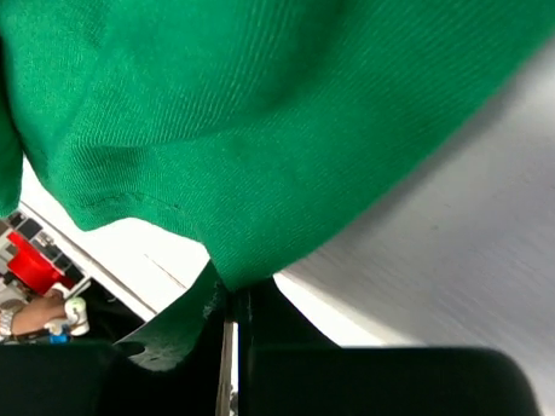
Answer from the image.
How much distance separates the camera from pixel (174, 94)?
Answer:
About 7.8 cm.
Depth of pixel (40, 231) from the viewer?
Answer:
About 79.8 cm.
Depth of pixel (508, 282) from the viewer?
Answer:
About 8.0 cm.
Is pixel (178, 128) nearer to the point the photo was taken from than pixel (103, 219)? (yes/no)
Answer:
Yes.
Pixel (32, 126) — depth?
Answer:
About 11.8 cm.
